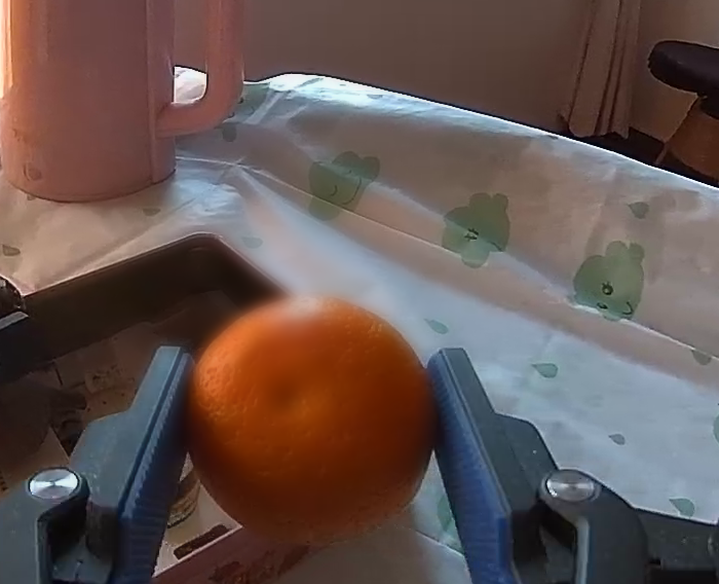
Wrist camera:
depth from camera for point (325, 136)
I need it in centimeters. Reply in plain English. Point (325, 136) sits about 43.0 centimetres away.
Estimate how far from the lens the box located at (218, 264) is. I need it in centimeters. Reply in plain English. I'd estimate 30.9 centimetres.
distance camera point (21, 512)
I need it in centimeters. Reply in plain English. It's about 6.8 centimetres away.
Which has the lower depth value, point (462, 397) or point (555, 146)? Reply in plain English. Point (462, 397).
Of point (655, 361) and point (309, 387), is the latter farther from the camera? No
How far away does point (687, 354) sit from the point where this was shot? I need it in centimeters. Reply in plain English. 32.6 centimetres from the camera.
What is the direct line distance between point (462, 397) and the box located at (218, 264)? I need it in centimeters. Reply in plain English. Close to 22.8 centimetres.
